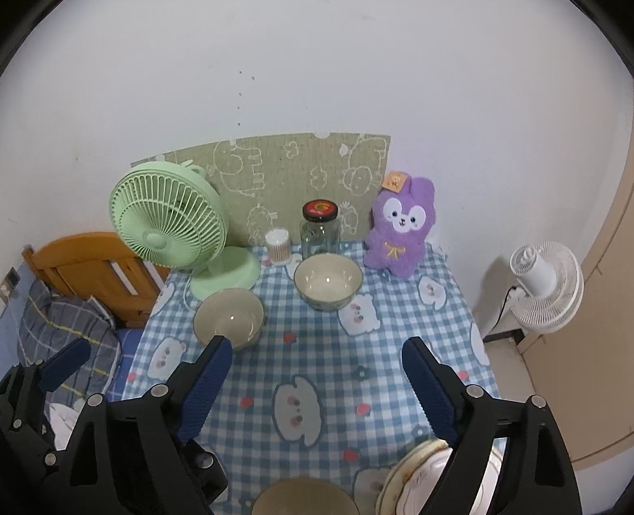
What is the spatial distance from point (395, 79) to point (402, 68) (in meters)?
0.029

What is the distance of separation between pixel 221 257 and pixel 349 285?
0.312 metres

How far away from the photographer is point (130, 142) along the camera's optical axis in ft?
1.338

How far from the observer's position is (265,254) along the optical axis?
60.6cm

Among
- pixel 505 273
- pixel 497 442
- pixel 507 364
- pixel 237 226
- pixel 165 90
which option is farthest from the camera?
pixel 507 364

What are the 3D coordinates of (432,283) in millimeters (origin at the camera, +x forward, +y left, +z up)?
(509, -257, -55)

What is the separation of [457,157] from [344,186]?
0.913 ft

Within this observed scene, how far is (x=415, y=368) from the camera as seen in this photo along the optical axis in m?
0.094

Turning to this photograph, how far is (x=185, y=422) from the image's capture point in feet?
0.196

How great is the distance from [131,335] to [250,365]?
2.310 feet

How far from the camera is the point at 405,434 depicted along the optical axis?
29.1 cm

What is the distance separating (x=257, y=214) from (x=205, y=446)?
0.492 m

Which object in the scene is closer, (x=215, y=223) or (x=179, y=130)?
(x=215, y=223)

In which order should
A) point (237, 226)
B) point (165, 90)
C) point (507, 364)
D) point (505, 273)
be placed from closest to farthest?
point (165, 90), point (237, 226), point (505, 273), point (507, 364)

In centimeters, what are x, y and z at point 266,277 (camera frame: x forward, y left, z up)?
(54.4, 11.3, -4.4)

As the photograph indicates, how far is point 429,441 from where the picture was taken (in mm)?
251

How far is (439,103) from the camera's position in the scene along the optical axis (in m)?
0.394

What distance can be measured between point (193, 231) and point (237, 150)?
231 mm

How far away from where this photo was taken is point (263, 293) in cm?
51.4

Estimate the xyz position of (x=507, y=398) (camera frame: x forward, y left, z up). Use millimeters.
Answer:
(856, -1006, -717)

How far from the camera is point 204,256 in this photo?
38.6 centimetres

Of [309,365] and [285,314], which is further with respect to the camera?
[285,314]
